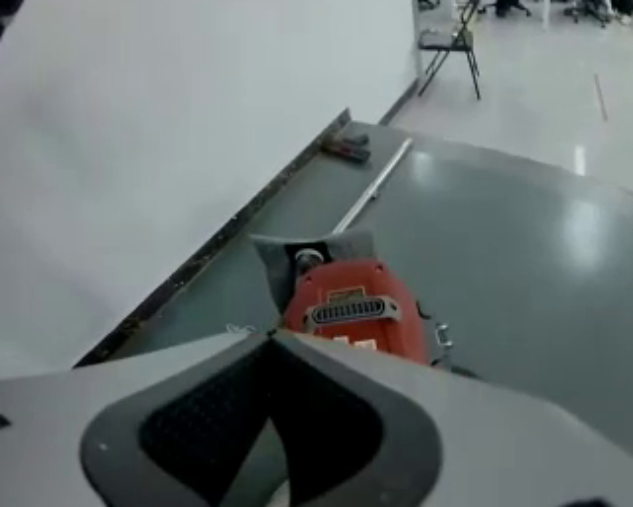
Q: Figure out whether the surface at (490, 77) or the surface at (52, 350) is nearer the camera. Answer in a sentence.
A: The nearer to the camera, of the surface at (52, 350) and the surface at (490, 77), is the surface at (52, 350).
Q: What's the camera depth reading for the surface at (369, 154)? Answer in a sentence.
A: The scene depth at the surface at (369, 154) is 131.1 centimetres.
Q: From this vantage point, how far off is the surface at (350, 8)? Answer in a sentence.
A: In camera coordinates, the surface at (350, 8) has a depth of 117.4 centimetres.
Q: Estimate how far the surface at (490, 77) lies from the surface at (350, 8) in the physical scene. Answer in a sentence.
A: A straight line from the surface at (350, 8) to the surface at (490, 77) would be 159.7 centimetres long.
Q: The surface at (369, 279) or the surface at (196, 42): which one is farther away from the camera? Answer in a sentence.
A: In this photo, of the surface at (369, 279) and the surface at (196, 42), the more distant one is the surface at (196, 42).
